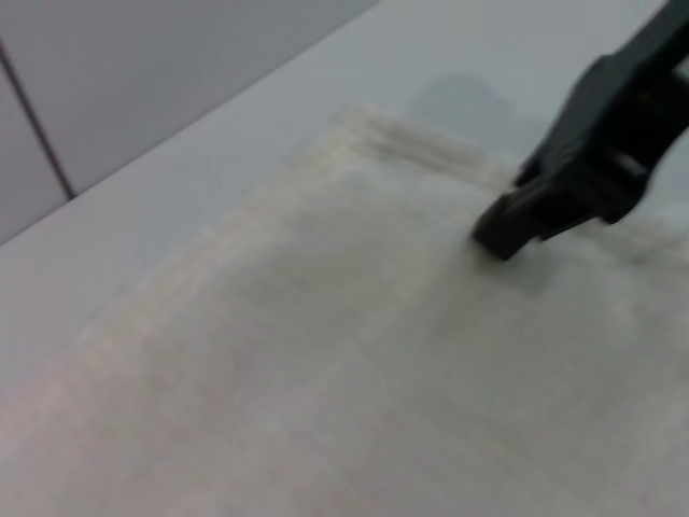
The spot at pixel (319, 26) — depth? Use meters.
approx. 0.437 m
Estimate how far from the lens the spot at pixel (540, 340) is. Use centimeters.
approx. 26.4 cm
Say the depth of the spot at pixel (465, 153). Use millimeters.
approx. 347 mm
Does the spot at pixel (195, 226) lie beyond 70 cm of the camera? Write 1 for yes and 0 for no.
0
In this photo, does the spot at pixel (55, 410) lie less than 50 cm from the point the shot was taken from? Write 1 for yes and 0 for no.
1
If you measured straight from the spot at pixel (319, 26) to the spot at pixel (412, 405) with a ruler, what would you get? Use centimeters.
approx. 28.5 cm
